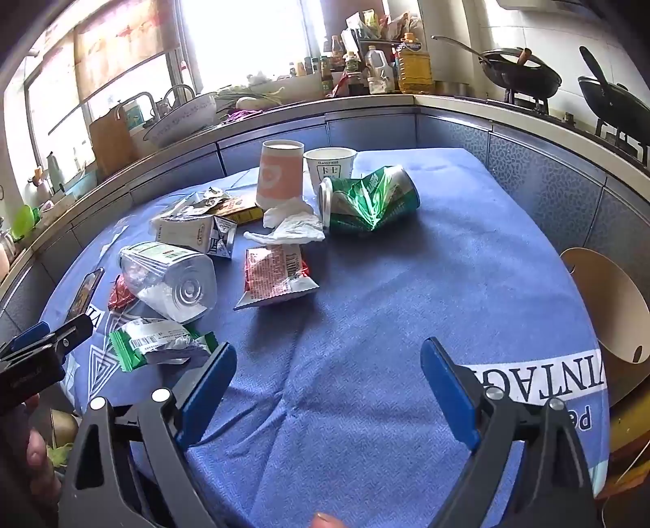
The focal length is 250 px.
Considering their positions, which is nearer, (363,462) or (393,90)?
(363,462)

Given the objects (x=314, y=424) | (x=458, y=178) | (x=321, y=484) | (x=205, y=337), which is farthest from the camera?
(x=458, y=178)

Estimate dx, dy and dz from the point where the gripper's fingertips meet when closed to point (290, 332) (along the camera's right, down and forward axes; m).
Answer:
(-0.031, 0.009, 0.067)

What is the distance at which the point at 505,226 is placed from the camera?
0.715 ft

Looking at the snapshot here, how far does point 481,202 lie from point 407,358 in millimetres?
223

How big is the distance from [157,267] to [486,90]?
147.2 centimetres

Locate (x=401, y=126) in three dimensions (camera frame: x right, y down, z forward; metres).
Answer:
(0.290, -0.586, 0.818)

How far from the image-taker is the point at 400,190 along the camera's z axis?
0.234 meters

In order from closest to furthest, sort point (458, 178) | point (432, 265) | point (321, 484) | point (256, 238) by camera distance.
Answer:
point (321, 484)
point (432, 265)
point (256, 238)
point (458, 178)

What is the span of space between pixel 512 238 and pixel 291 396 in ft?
0.831

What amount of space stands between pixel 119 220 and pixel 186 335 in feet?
2.356

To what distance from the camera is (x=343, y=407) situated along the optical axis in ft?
0.484

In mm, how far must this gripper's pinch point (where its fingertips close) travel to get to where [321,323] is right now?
68

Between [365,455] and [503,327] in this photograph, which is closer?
[365,455]

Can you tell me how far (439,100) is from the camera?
62.6 cm

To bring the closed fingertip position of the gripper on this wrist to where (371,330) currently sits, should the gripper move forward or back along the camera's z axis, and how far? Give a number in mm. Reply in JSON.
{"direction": "forward", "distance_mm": 55}

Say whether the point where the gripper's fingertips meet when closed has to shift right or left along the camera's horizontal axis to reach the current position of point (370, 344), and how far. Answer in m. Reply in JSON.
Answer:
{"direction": "right", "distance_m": 0.030}

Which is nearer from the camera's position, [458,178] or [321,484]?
[321,484]

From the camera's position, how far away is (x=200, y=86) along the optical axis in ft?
3.132

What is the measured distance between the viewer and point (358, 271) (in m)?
0.231

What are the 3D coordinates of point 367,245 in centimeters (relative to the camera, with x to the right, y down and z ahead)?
(4.1, -3.2, 25.5)

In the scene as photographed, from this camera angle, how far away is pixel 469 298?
0.184 meters

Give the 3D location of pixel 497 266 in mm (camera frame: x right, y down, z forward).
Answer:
(158, -9, 193)

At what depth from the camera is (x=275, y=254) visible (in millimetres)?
229

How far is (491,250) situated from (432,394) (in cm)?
15.1

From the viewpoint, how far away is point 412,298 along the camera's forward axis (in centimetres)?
19.7

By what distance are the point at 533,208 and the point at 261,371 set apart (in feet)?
2.304
